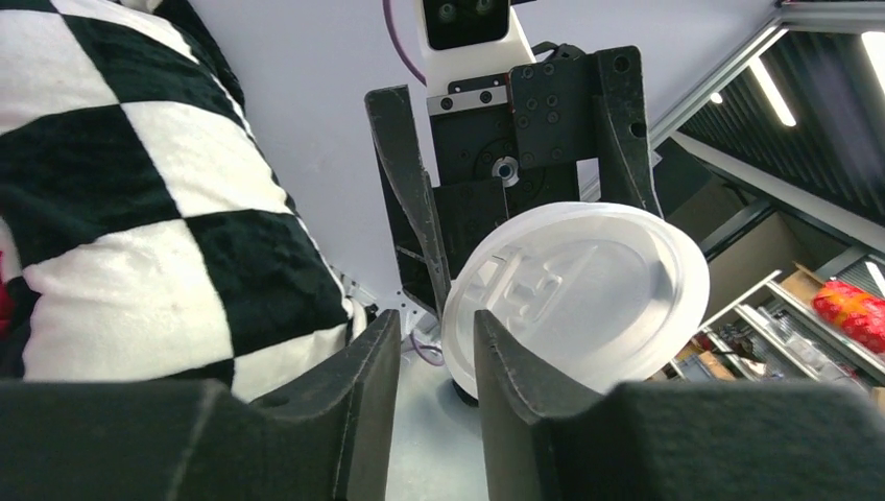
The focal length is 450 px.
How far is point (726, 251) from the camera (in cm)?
391.7
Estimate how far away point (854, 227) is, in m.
3.093
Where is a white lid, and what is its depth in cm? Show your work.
Pixel: (588, 276)
Opposite edges: (445, 301), (707, 293)
Apparent size = √((707 − 445)² + (301 − 293)²) = 262 px
Real size ≈ 9.5 cm
Distance = focal length × real size / apparent size = 450 × 9.5 / 262 = 16.3 cm
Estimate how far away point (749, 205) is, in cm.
396.2
